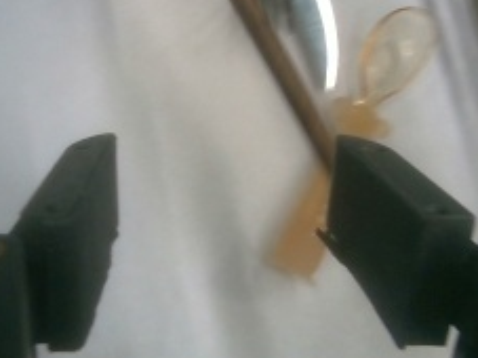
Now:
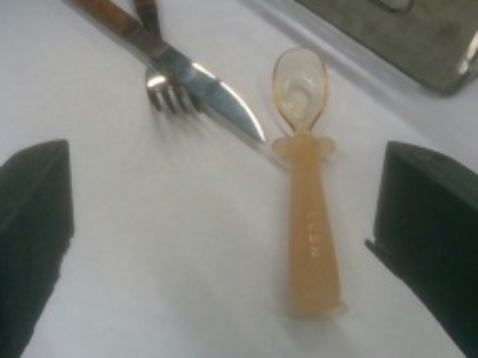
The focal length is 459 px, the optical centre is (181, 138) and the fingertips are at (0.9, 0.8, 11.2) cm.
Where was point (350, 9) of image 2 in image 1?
out of view
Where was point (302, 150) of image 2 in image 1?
[356, 124]
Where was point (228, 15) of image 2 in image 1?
out of view
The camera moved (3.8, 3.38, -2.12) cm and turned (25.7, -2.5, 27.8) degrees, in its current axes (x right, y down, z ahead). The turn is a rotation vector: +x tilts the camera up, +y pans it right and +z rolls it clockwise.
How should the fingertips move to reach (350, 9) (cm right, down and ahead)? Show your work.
Match in image 1: out of view, so can't triangulate
Depth ≈ 24.2 cm
Right of the camera = (x − centre x) × depth ÷ focal length = (350 − 181) × 24.2 ÷ 459 = 8.9 cm
Down from the camera = (y − centre y) × depth ÷ focal length = (9 − 138) × 24.2 ÷ 459 = -6.8 cm
From the fingertips = (right, down, depth) − fingertips = (8.9, -6.8, 24.2) − (0.9, 0.8, 11.2) = (8.0, -7.6, 13.0) cm
If I closed now, would that point be between the fingertips? no
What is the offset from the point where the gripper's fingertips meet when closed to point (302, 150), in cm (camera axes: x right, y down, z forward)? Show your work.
Match in image 1: (356, 124)
Lens distortion: small
Corrected for the turn = (356, 124) rotated by (-25.7, 2.5, -27.8) degrees = (410, 239)
Shift in x = 410 − 302 = 108 px
Pixels from centre = 410 − 181 = 229 px
Depth = (focal length × move right − pixels from centre × move ahead) ÷ shift = (459 × 3.8 − 229 × (-2.12)) ÷ 108 = (1744.2 − (-485.48)) ÷ 108 = 2229.68 ÷ 108 = 20.6 cm
Right of the camera = (x − centre x) × depth ÷ focal length = (302 − 181) × 20.6 ÷ 459 = 5.4 cm
Down from the camera = (y − centre y) × depth ÷ focal length = (150 − 138) × 20.6 ÷ 459 = 0.5 cm
From the fingertips = (right, down, depth) − fingertips = (5.4, 0.5, 20.6) − (0.9, 0.8, 11.2) = (4.5, -0.3, 9.4) cm
If I closed now, would that point be between the fingertips? no
